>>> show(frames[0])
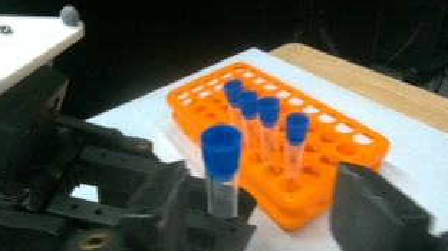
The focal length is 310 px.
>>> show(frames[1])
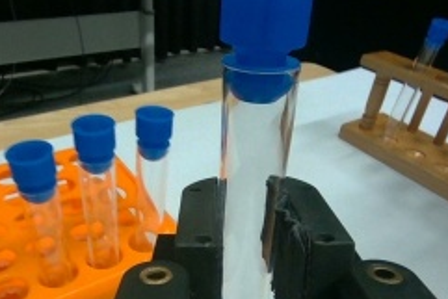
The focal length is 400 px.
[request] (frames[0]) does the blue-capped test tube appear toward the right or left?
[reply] right
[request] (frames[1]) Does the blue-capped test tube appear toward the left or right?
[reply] left
